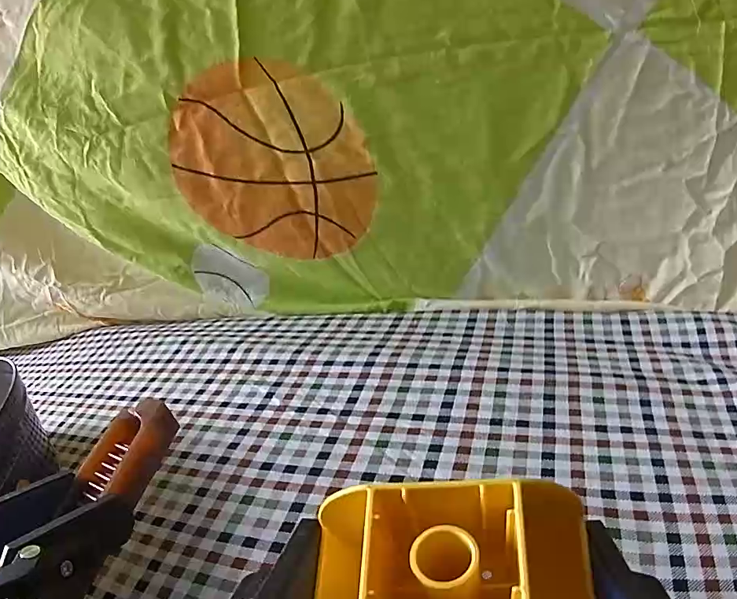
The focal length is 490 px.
[request] Let me know how far beyond the spot at pixel 259,11 the spot at pixel 106,233 sits along the viewing direction. Report lengths in mm. Roughly is fine.
[reply] ~112 millimeters
[request] Depth of the spot at pixel 473,27 from the viewer (mm)? Roughly is fine.
[reply] ~265 millimeters
[request] So how far away from us is the spot at pixel 172,242 in this picture (mm)? Roughly is fine.
[reply] ~387 millimeters
[request] Tell me the distance between the camera and the spot at pixel 161,351. Report lengths in mm. Roughly is fine.
[reply] ~376 millimeters
[request] Camera-to-spot at pixel 172,311 range (mm)? Roughly is fine.
[reply] ~427 millimeters
[request] Estimate the camera's range to the spot at pixel 611,188. Report lengths in mm. Roughly is fine.
[reply] ~292 millimeters
